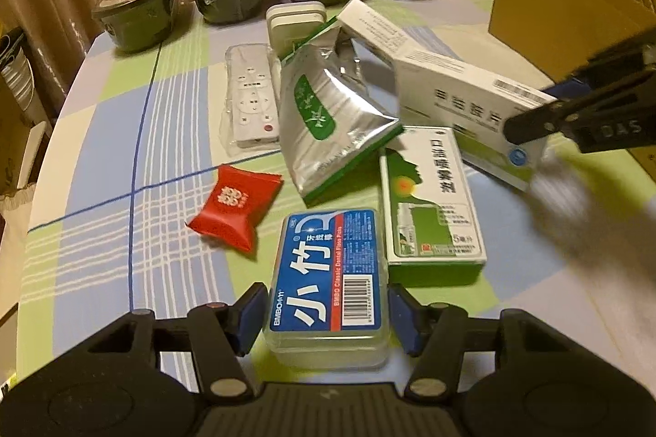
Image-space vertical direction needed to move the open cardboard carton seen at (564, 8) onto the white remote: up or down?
down

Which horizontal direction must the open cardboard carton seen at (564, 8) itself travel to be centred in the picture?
left

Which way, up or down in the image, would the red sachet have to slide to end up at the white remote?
up

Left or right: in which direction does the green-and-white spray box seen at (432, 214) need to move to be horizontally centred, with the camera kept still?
left

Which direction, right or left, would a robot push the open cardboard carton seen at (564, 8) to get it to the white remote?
left

